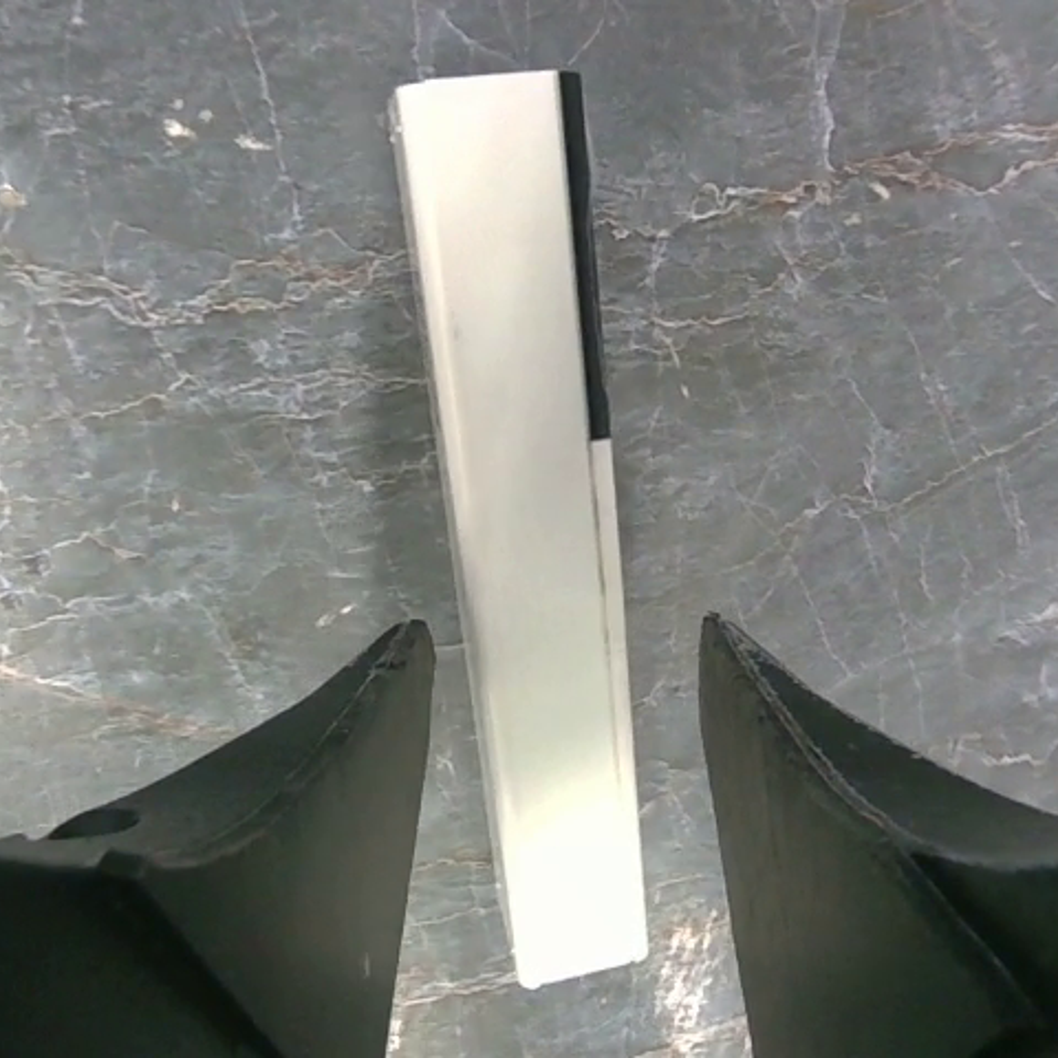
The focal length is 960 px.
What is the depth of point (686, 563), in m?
0.187
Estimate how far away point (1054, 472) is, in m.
0.204
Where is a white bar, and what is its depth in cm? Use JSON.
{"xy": [527, 479], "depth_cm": 14.1}
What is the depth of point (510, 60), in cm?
15.1
